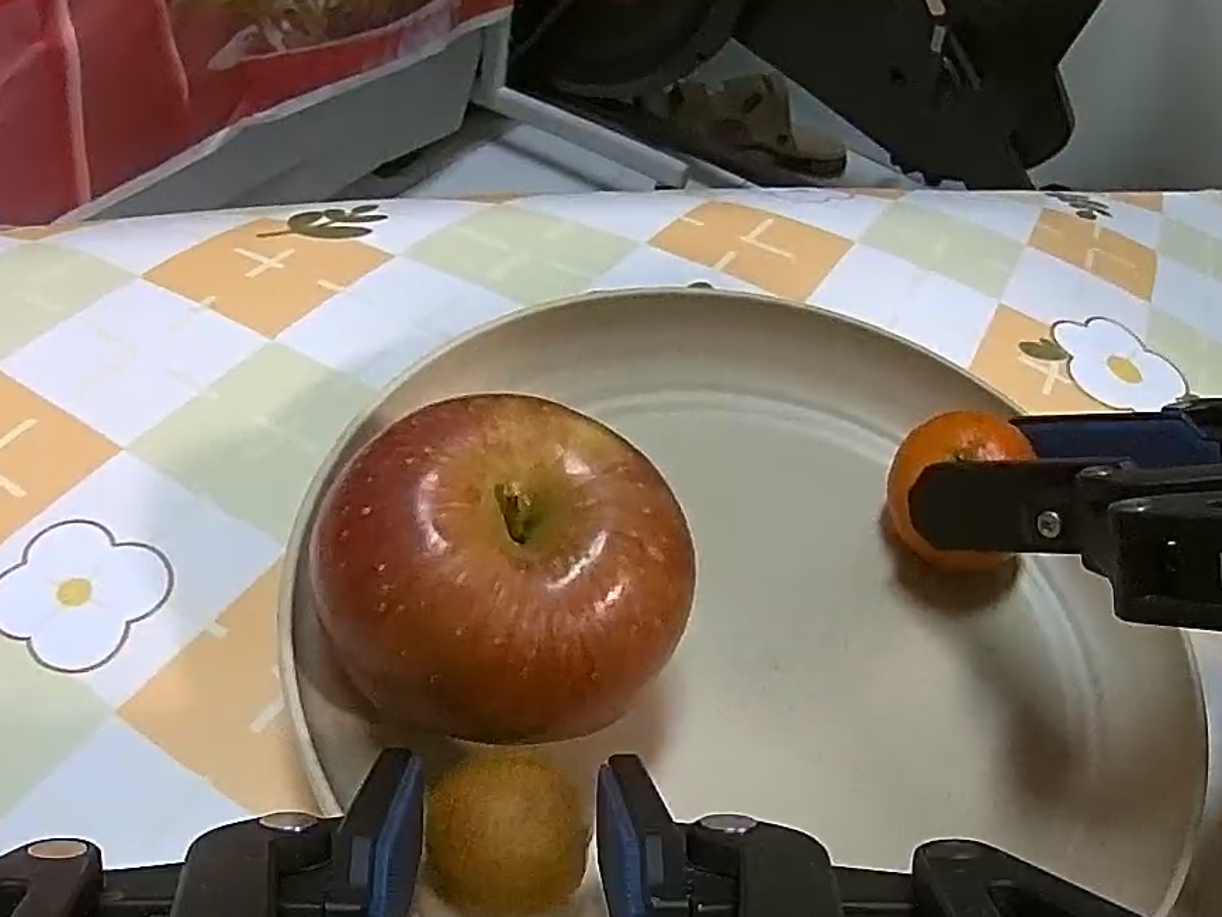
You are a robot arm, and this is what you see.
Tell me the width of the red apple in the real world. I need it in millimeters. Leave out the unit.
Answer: 64
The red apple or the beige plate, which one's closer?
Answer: red apple
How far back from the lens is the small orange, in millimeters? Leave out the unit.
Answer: 228
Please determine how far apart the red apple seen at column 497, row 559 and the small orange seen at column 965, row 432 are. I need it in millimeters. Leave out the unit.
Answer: 129
